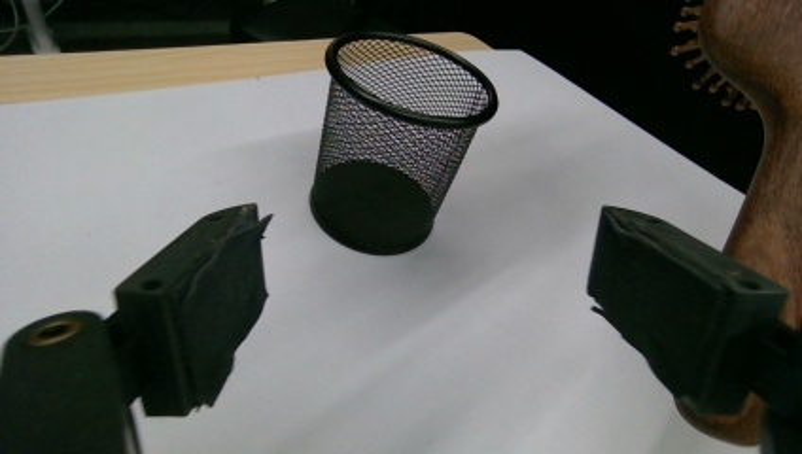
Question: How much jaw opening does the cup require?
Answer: 7.5 cm

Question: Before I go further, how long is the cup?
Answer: 12.6 cm

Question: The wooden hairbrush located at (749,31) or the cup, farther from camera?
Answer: the cup

